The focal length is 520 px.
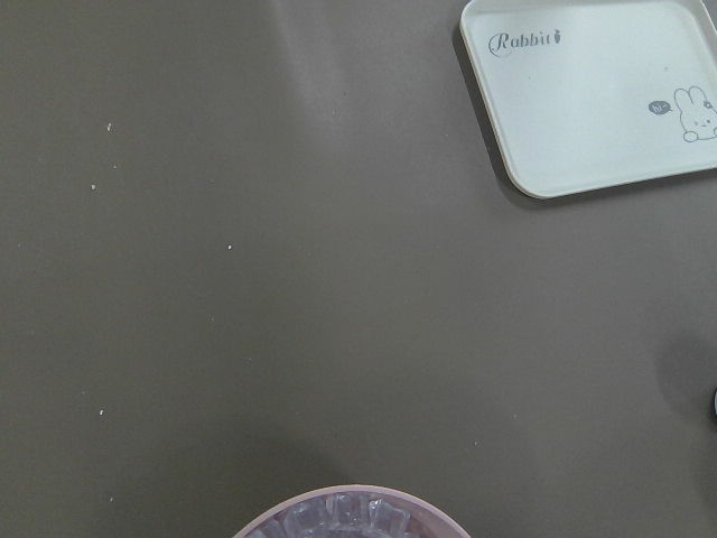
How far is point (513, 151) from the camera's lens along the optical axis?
50.0 centimetres

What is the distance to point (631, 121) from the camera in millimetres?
536

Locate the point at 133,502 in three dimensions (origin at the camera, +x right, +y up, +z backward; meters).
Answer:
(-0.160, -0.164, -0.369)

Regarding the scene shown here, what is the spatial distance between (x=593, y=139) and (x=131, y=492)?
51.3 centimetres

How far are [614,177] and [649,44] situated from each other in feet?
0.587

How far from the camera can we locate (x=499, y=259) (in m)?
0.470

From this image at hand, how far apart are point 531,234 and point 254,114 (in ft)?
0.897

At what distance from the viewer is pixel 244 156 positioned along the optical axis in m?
0.449

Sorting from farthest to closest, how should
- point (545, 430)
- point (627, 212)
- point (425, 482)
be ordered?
point (627, 212) → point (545, 430) → point (425, 482)

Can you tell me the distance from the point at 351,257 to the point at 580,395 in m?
0.233

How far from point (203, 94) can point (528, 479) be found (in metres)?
0.426

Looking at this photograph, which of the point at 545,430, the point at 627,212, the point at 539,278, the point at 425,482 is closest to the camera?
the point at 425,482

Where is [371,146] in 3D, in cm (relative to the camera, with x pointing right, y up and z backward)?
(1.1, 11.4, -47.4)

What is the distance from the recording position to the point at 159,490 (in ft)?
1.225

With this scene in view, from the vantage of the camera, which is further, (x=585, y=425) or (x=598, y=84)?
(x=598, y=84)

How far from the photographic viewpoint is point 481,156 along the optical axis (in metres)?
0.494

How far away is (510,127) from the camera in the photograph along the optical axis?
506 mm

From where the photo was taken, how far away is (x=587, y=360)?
0.462 m

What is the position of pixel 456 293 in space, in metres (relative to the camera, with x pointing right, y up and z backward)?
(0.085, -0.018, -0.454)

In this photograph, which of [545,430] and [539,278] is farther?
[539,278]

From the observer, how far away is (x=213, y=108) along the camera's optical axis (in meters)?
0.455

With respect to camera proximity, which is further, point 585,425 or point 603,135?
point 603,135

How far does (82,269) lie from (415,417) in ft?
0.935
